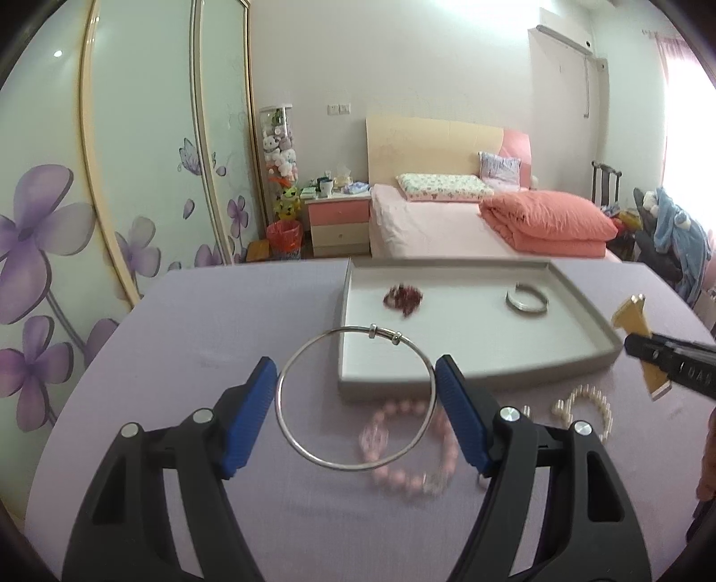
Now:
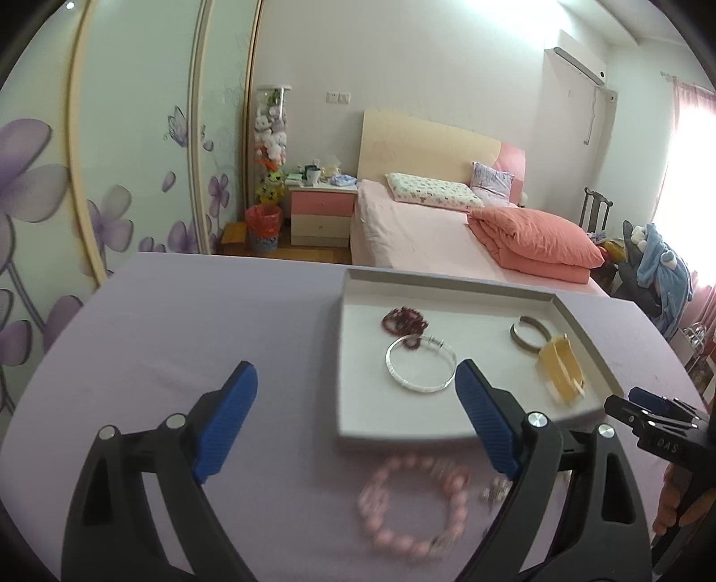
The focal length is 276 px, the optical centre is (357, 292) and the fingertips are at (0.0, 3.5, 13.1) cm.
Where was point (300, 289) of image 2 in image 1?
[312, 282]
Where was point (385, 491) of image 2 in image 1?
[382, 431]
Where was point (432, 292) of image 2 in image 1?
[429, 271]
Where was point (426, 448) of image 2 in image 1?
[419, 393]
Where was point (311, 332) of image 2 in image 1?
[322, 313]
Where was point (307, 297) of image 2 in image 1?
[317, 288]
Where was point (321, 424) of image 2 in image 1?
[330, 383]
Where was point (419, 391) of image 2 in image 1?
[414, 350]
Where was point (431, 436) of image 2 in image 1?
[424, 377]
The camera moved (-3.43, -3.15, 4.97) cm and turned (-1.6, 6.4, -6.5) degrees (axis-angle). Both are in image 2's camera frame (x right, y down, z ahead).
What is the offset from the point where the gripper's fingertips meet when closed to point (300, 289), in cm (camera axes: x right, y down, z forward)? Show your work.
Match in image 1: (312, 282)
Lens distortion: small
Without the rotation = (312, 282) rotated by (1.6, -6.4, 6.5) degrees = (282, 267)
Shift in y = 267 - 289 = -22 px
Pixels from centre = 267 - 292 = -25 px
Depth = (focal length × move down - pixels from centre × move ahead) / shift = (276 × (-3.15) - (-25) × 4.97) / (-22) = (-869.4 - (-124.25)) / (-22) = -745.15 / (-22) = 33.9 cm
Right of the camera = (x - centre x) × depth / focal length = (300 - 357) × 33.9 / 276 = -7.0 cm
Down from the camera = (y - centre y) × depth / focal length = (289 - 292) × 33.9 / 276 = -0.4 cm
From the fingertips = (right, down, depth) - fingertips = (-7.0, -0.4, 33.9) - (0.0, 3.5, 13.1) = (-7.0, -3.9, 20.8) cm
Is that point where the fingertips would close? no
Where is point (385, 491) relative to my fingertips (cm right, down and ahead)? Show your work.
Match in image 1: (382, 431)
Lens distortion: too large to triangulate
Depth by eye ≈ 15.6 cm
Right of the camera ≈ 2.0 cm
Down from the camera ≈ 14.0 cm
From the fingertips = (right, down, depth) - fingertips = (2.0, 14.0, 15.6) - (0.0, 3.5, 13.1) = (2.0, 10.5, 2.5) cm
Is that point where the fingertips would close? no
